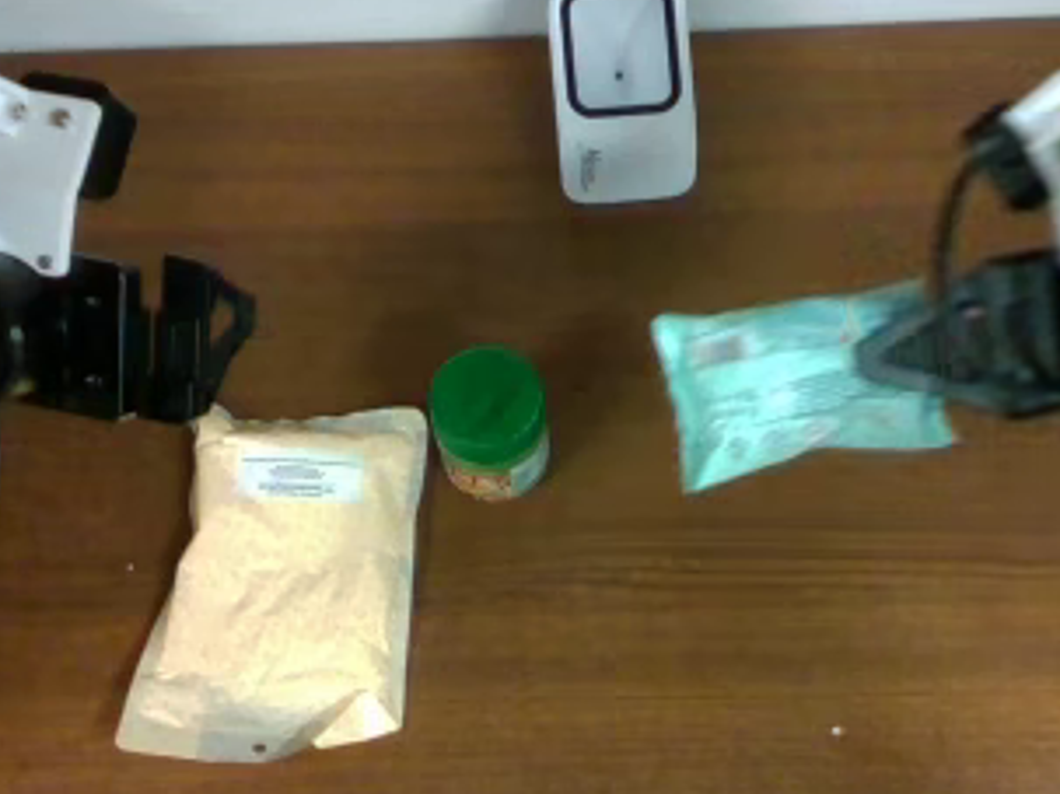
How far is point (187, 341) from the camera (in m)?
0.646
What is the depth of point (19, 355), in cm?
61.0
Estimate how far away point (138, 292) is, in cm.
63.6
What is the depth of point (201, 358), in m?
0.652
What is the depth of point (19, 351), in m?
0.609
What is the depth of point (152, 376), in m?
0.656
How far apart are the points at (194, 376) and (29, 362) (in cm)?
6.4
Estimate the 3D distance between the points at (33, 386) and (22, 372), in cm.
1.7
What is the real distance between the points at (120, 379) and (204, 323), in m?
0.040
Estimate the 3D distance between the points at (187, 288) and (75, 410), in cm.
6.7
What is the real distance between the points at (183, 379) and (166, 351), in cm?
1.3
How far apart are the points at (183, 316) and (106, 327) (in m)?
0.030
